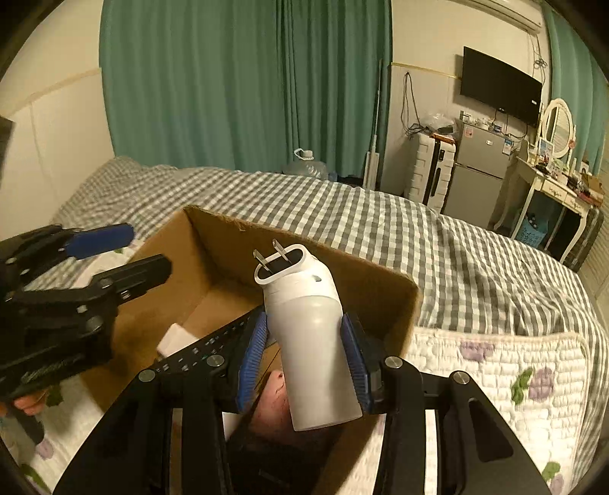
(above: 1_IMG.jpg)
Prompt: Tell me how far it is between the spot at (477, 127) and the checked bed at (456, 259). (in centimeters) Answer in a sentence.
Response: The estimated distance from the checked bed at (456, 259) to the spot at (477, 127) is 136.3 cm.

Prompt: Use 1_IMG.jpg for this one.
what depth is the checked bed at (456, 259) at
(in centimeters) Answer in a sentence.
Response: The range from the camera to the checked bed at (456, 259) is 26.5 cm.

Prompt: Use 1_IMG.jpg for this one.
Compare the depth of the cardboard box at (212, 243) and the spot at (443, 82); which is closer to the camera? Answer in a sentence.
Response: Of the cardboard box at (212, 243) and the spot at (443, 82), the shallower in depth is the cardboard box at (212, 243).

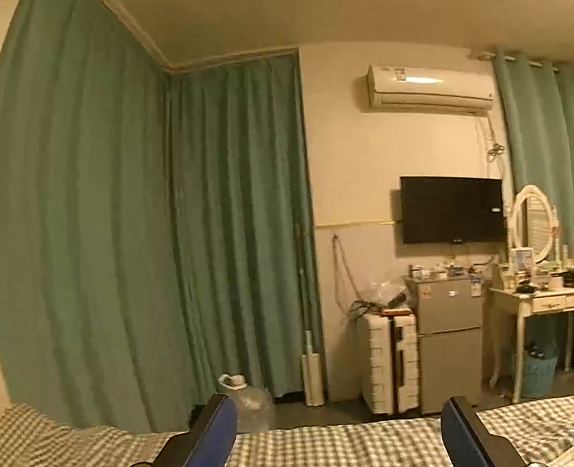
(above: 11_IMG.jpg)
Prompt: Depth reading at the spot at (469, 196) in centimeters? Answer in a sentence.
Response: The distance between the lens and the spot at (469, 196) is 202.3 cm.

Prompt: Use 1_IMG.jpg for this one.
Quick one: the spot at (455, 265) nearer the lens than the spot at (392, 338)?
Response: No

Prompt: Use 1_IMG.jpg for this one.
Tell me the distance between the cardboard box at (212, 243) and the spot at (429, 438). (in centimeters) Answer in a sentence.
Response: The 3D distance between the cardboard box at (212, 243) and the spot at (429, 438) comes to 27.4 cm.

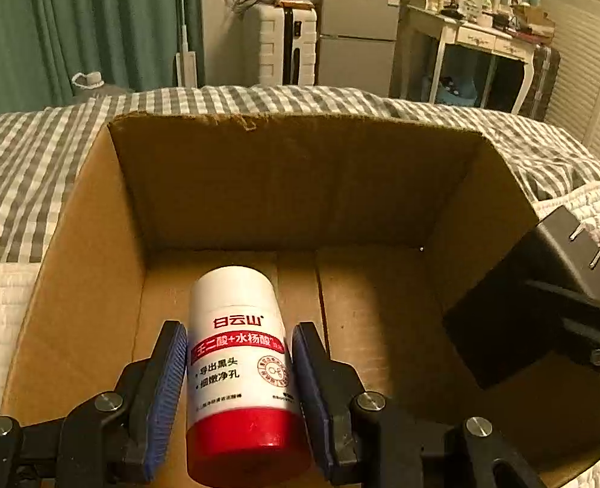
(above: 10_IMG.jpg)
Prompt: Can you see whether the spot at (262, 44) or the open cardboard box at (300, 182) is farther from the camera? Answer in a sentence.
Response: Between the spot at (262, 44) and the open cardboard box at (300, 182), the object deeper in the scene is the spot at (262, 44).

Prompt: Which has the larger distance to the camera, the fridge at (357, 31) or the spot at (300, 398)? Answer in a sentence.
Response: Of the fridge at (357, 31) and the spot at (300, 398), the one with the larger depth is the fridge at (357, 31).

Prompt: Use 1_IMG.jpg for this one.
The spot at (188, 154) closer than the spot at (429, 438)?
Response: No

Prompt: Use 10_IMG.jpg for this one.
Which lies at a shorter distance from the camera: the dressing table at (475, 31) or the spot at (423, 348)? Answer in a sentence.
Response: Of the dressing table at (475, 31) and the spot at (423, 348), the one in front from the camera's view is the spot at (423, 348).

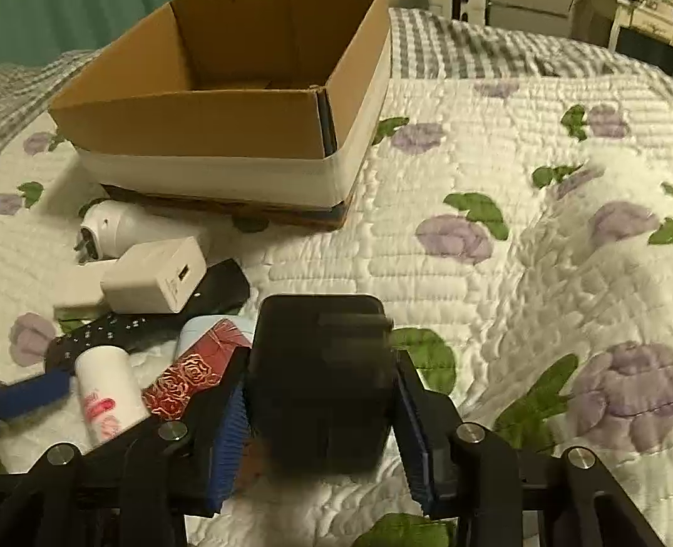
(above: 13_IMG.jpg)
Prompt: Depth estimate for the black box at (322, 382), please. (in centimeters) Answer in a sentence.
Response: By my estimate, the black box at (322, 382) is 9.7 cm from the camera.

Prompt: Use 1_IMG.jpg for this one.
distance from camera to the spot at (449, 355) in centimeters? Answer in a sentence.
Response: The photo places the spot at (449, 355) at a depth of 18.4 cm.

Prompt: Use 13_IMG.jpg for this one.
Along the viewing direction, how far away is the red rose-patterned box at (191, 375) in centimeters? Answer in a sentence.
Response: From the lens, the red rose-patterned box at (191, 375) is about 16.9 cm away.

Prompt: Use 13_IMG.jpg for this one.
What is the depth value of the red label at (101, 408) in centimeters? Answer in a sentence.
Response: Measured from the camera, the red label at (101, 408) is 14.9 cm away.

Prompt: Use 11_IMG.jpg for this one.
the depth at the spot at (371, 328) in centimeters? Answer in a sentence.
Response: Relative to the camera, the spot at (371, 328) sits at a depth of 170.4 cm.

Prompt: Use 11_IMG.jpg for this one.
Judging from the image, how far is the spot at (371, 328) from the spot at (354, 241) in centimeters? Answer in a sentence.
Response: The actual distance between the spot at (371, 328) and the spot at (354, 241) is close to 61.9 cm.

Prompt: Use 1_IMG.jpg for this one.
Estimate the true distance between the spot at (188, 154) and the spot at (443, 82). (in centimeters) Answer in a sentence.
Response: The spot at (188, 154) and the spot at (443, 82) are 178.3 cm apart.

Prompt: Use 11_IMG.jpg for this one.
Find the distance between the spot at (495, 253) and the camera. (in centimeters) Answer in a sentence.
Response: Along the camera's viewing axis, the spot at (495, 253) is 201.8 cm out.

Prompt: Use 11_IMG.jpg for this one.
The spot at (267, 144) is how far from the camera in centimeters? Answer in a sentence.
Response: The distance from the camera to the spot at (267, 144) is 228.5 cm.

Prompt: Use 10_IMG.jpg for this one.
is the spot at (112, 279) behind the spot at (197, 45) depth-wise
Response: No

